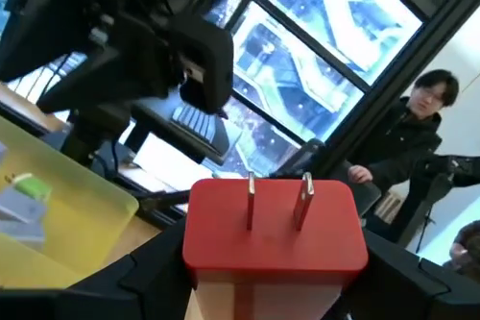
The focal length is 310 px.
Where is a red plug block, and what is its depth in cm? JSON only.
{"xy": [275, 244], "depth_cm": 7.9}
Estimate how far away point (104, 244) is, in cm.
44.3
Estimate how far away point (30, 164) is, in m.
0.46
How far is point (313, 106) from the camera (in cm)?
336.9
